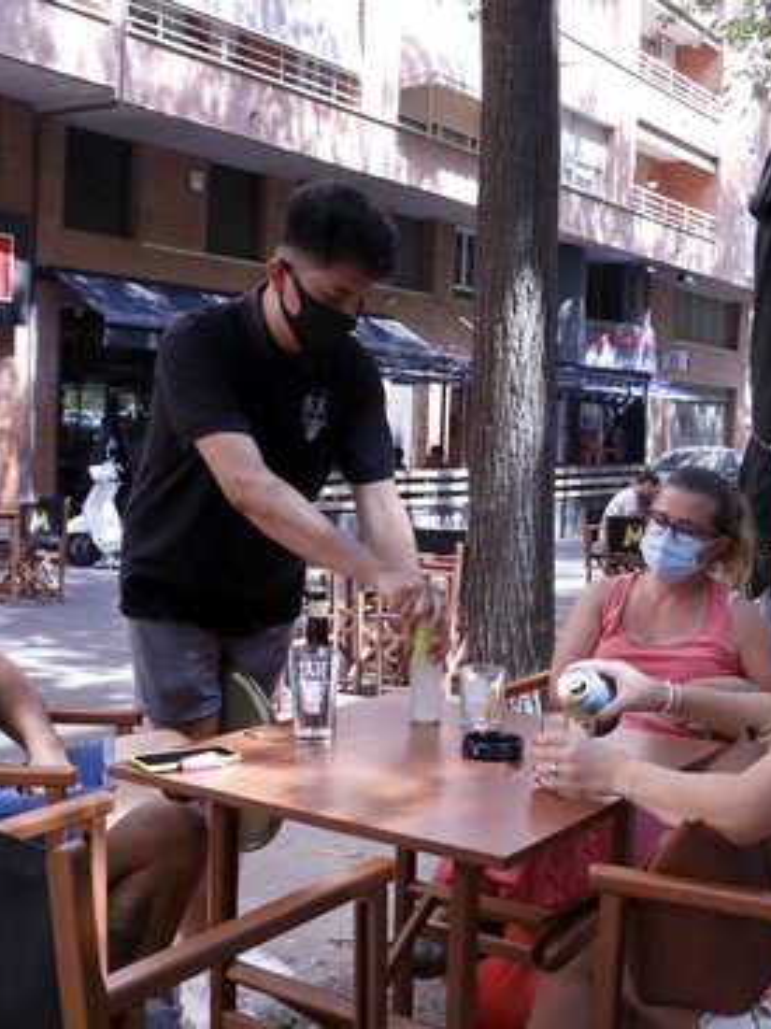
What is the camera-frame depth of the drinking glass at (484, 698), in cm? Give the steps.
Opposite edges: (481, 664), (481, 732)
Actual size across the line of sight ~ 15.6 cm
Apparent size = 732 - 664 = 68 px
Focal length ~ 1360 px
Depth = focal length * actual size / apparent size = 1360 * 15.6 / 68 = 312.0 cm
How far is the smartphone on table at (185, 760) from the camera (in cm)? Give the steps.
Opposite edges: (131, 765), (239, 754)
Actual size across the line of sight ~ 22.4 cm
Apparent size = sqrt((239 - 131)**2 + (765 - 754)**2) = 109 px
Depth = focal length * actual size / apparent size = 1360 * 22.4 / 109 = 279.5 cm
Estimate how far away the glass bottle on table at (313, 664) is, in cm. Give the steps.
Opposite edges: (313, 590), (313, 744)
Actual size across the line of sight ~ 34.1 cm
Apparent size = 744 - 590 = 154 px
Depth = focal length * actual size / apparent size = 1360 * 34.1 / 154 = 301.1 cm
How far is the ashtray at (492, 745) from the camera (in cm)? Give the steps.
Opposite edges: (460, 745), (524, 748)
Actual size across the line of sight ~ 13.7 cm
Apparent size = sqrt((524 - 460)**2 + (748 - 745)**2) = 64 px
Depth = focal length * actual size / apparent size = 1360 * 13.7 / 64 = 291.1 cm
